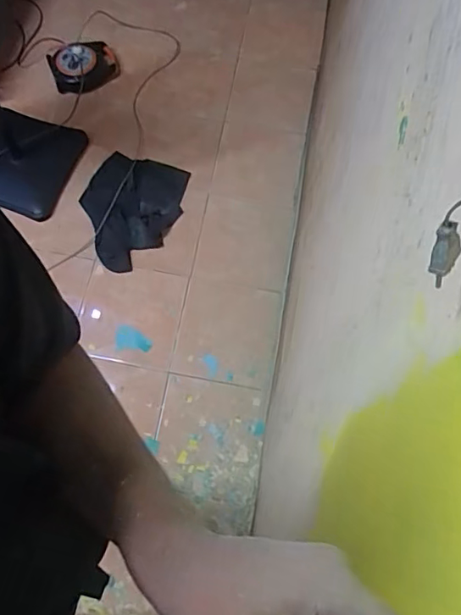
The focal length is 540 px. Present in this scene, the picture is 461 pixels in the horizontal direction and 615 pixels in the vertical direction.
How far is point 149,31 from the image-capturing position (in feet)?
6.13

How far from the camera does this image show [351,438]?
65.2 centimetres

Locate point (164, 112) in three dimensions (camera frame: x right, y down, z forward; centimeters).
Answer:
(-22.5, -66.9, 178.9)

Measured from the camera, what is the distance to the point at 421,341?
20.62 inches

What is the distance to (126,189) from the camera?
1.68m

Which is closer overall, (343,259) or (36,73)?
(343,259)

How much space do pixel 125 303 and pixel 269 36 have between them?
1.11 metres

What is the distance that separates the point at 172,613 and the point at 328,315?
1037 mm

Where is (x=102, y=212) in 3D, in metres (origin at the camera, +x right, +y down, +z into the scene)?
(-0.396, -0.297, 1.635)

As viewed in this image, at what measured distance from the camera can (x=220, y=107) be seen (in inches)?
72.22

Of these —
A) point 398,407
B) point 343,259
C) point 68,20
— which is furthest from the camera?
point 68,20

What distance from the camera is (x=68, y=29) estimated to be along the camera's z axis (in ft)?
5.89

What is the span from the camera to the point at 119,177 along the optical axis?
169.3cm

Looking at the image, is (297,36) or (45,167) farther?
(297,36)

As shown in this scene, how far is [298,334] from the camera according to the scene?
52.48 inches

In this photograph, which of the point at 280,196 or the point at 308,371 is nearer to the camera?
the point at 308,371

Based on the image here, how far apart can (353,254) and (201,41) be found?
3.890 feet

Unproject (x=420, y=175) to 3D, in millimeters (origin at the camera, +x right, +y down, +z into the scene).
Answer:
(211, -148, 607)

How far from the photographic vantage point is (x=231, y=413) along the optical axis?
1.50 meters

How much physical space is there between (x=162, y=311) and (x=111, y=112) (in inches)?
28.47

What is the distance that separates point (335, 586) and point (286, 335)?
1119mm

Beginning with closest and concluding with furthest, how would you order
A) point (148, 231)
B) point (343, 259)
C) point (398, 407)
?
point (398, 407) < point (343, 259) < point (148, 231)

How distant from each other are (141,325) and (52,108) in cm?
79.7
